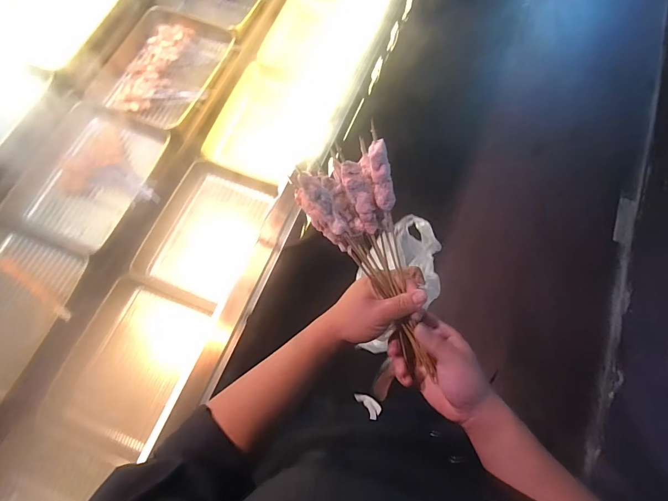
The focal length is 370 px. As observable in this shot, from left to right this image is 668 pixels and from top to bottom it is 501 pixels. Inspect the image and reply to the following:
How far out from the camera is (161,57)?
1018mm

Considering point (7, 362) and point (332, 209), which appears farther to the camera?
point (7, 362)

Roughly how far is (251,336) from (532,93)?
1.866 m

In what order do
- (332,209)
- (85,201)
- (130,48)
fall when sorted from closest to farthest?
(332,209)
(85,201)
(130,48)

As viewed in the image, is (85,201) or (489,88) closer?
(85,201)

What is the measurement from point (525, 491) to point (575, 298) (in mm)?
1608

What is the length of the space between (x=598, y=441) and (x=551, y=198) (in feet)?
3.643

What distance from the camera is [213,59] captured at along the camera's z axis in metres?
1.043

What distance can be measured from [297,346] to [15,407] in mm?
721

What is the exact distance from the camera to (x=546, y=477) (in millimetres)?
392

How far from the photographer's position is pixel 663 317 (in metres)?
1.385

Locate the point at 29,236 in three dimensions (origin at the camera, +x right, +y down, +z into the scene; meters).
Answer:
(-0.720, -0.033, 0.866)

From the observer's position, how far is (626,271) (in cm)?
169.8

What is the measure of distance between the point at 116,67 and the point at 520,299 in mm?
1783

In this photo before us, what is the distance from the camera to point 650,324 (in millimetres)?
1424

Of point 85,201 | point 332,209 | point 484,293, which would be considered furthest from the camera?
point 484,293

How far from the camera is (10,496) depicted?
77.6cm

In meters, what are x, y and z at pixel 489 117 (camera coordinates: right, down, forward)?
(0.772, -0.662, 1.822)

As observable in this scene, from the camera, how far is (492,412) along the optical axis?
0.414 m

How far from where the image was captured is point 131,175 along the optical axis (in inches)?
35.21

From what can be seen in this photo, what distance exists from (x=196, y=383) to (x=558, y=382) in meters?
1.548

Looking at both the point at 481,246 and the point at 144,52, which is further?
the point at 481,246

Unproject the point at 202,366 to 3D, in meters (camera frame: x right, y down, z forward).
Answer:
(-0.272, 0.240, 0.754)
